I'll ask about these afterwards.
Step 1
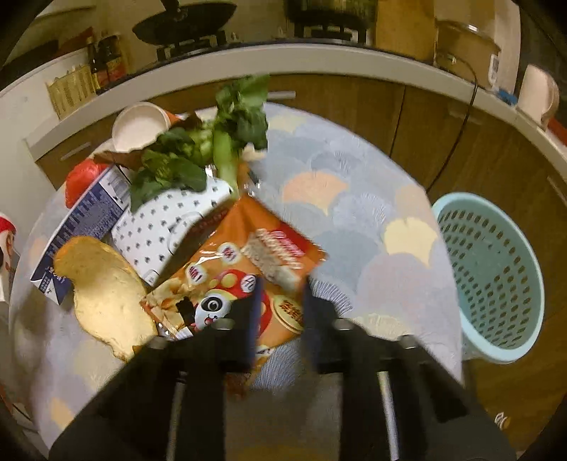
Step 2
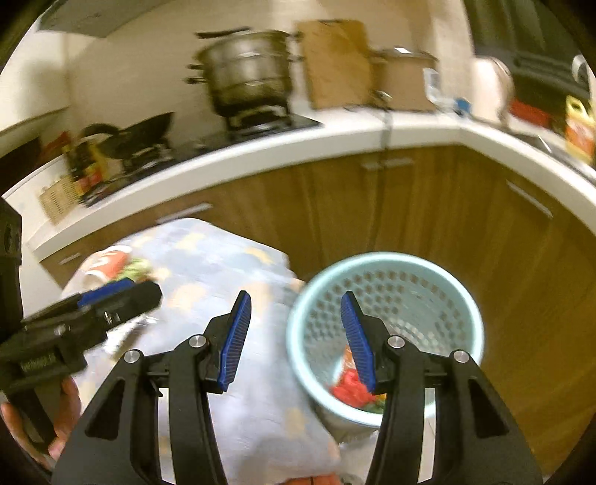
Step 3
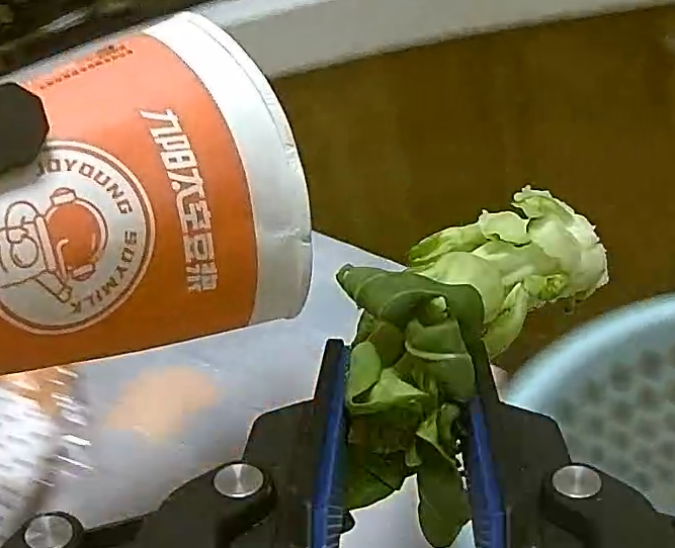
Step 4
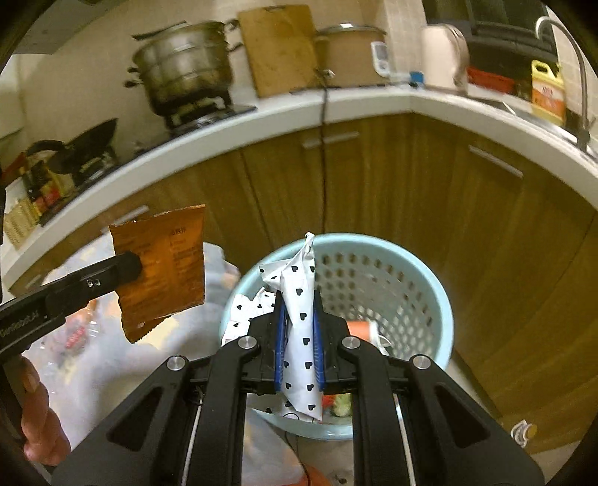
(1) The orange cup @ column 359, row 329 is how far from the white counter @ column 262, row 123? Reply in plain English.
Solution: The distance from the white counter @ column 262, row 123 to the orange cup @ column 359, row 329 is 40.6 cm.
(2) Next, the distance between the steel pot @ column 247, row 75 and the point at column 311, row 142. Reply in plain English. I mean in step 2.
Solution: Measured in 3D, the distance from the steel pot @ column 247, row 75 to the point at column 311, row 142 is 31.0 cm.
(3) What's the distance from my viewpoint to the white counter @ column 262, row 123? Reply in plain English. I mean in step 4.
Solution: Along the camera's viewing axis, the white counter @ column 262, row 123 is 39.6 cm out.
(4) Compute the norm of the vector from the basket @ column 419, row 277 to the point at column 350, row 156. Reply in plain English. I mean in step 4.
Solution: Measured in 3D, the distance from the basket @ column 419, row 277 to the point at column 350, row 156 is 36.0 cm.
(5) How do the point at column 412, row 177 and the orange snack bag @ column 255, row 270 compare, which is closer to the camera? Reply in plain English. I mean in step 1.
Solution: Looking at the point at column 412, row 177 and the orange snack bag @ column 255, row 270, what sits nearer the lens is the orange snack bag @ column 255, row 270.
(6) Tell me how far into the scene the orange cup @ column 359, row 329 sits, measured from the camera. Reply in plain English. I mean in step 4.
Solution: From where the picture was taken, the orange cup @ column 359, row 329 is about 33.9 cm away.
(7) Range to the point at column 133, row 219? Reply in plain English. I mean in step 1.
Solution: Seen from the camera, the point at column 133, row 219 lies at a depth of 12.8 cm.
